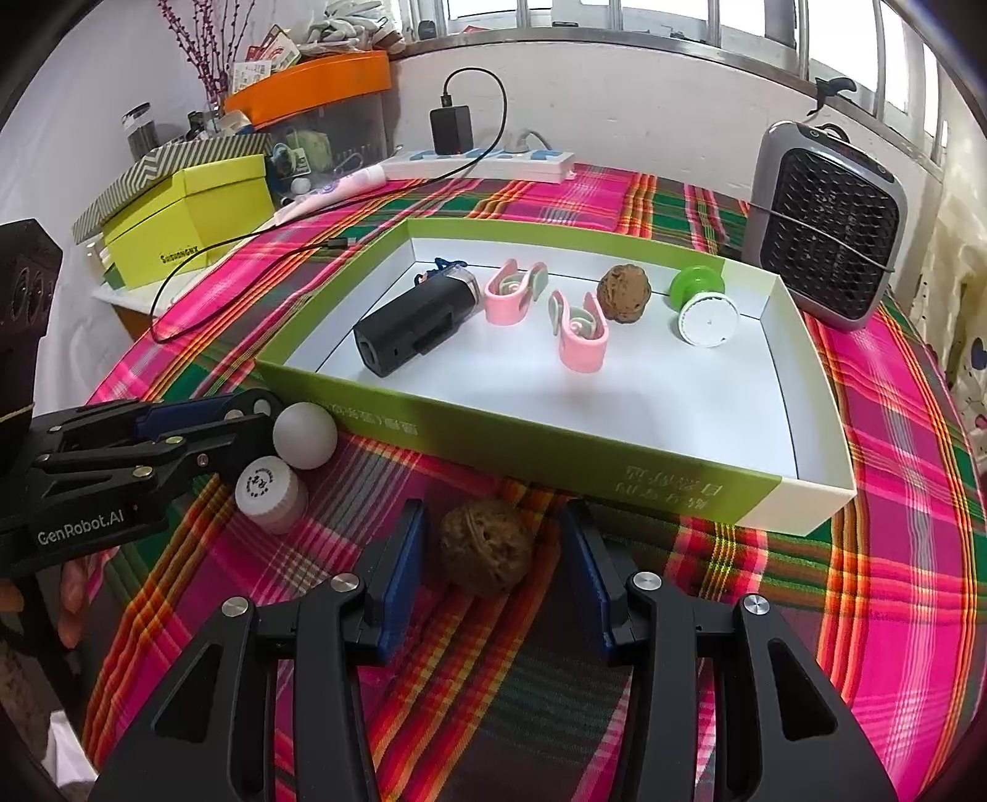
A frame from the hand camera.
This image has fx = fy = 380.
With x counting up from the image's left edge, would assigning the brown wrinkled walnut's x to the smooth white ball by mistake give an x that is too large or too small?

too large

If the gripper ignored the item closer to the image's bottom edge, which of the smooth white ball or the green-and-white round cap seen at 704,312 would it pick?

the green-and-white round cap

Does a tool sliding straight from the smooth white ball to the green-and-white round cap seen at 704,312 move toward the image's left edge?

no

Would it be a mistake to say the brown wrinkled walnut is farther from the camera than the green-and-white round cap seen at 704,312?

yes

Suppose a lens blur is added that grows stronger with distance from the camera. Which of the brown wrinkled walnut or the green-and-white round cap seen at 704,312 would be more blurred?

the green-and-white round cap

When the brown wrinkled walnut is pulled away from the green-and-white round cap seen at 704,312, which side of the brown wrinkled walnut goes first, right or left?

left

